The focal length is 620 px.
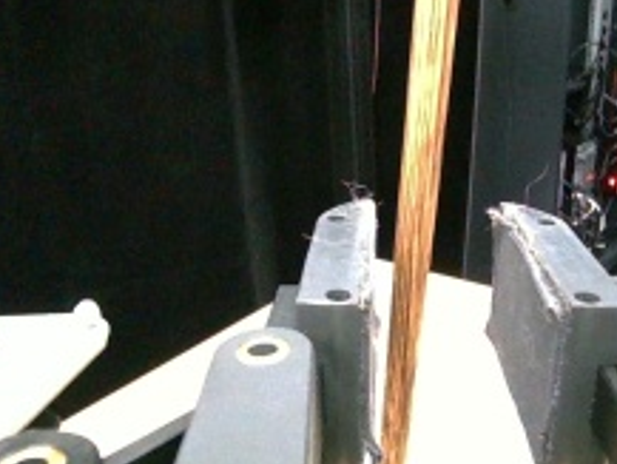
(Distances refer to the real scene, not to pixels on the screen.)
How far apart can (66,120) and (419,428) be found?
90.8 centimetres

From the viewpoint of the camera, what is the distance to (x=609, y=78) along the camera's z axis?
1.761 metres

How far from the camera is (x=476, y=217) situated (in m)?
1.476

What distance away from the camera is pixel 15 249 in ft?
3.624

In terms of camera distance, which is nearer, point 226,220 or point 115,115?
point 115,115

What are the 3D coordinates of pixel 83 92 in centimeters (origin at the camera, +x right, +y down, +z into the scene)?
(-37.9, -23.9, 111.3)

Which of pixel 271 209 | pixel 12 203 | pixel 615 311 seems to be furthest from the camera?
pixel 271 209

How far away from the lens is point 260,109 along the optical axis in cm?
135.9

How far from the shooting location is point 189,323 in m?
1.366

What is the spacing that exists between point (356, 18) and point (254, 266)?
601mm

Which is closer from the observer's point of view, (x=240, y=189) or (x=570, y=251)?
(x=570, y=251)

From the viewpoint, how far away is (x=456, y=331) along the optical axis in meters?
0.514

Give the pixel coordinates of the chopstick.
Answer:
(425, 109)

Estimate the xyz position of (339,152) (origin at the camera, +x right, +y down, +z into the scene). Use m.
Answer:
(0.080, -0.191, 1.490)

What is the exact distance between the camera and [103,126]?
1.150m

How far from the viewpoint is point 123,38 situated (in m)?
1.132

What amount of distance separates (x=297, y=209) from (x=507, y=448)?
114.6cm

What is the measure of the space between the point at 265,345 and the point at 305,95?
1395mm
